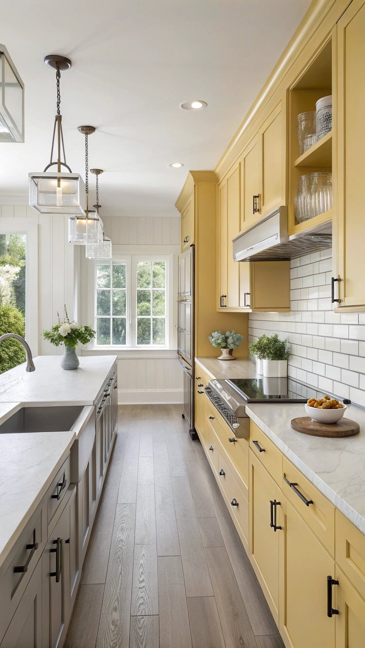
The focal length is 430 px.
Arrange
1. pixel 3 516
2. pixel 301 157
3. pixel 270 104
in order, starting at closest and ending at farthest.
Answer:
1. pixel 3 516
2. pixel 301 157
3. pixel 270 104

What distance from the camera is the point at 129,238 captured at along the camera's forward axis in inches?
239

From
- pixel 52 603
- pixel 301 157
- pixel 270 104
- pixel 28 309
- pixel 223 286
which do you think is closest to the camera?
pixel 52 603

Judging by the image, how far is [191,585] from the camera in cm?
216

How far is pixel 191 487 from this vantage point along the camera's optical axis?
334cm

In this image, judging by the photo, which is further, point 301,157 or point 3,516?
point 301,157

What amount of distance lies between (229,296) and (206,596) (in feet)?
7.98

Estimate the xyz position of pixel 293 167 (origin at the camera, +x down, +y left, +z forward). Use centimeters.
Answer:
(-82, -58, 224)

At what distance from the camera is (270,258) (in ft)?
10.1

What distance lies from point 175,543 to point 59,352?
3.51 meters

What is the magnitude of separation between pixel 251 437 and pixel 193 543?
919mm

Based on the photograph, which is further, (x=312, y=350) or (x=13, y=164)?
(x=13, y=164)

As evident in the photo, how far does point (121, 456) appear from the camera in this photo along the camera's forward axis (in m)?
4.02

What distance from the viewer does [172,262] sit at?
20.1ft

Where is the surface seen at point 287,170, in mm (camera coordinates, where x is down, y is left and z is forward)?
(-814, -554, 2248)

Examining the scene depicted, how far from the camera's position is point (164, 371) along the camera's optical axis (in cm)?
614

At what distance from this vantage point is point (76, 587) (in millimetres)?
1972

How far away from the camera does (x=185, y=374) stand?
16.3 feet

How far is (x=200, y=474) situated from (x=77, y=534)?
1.72 meters

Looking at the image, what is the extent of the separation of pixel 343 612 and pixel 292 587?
0.44m

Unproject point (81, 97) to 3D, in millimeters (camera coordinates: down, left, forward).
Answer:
(-1470, 656, 2764)

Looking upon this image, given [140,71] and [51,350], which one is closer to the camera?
[140,71]

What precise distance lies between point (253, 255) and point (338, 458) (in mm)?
1605
